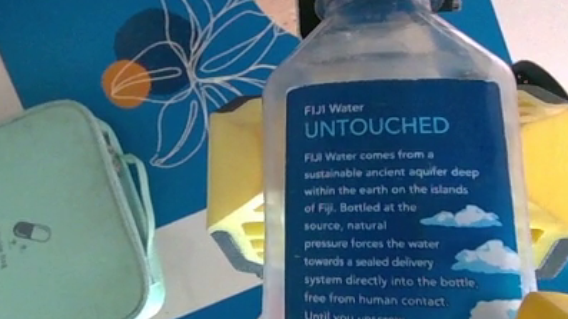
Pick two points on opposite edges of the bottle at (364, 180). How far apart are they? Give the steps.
True span: about 4.7 cm
Opposite edges: (265, 180), (522, 180)
Span in the image = 522 - 265 = 257 px
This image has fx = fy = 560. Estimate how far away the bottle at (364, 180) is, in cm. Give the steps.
Depth = focal length * true span / span in the image = 560 * 4.7 / 257 = 10.2 cm
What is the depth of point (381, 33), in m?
0.115
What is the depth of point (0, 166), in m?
0.603
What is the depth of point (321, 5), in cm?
13.9
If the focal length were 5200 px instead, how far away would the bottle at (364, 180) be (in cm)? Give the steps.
Depth = focal length * true span / span in the image = 5200 * 4.7 / 257 = 95.1 cm
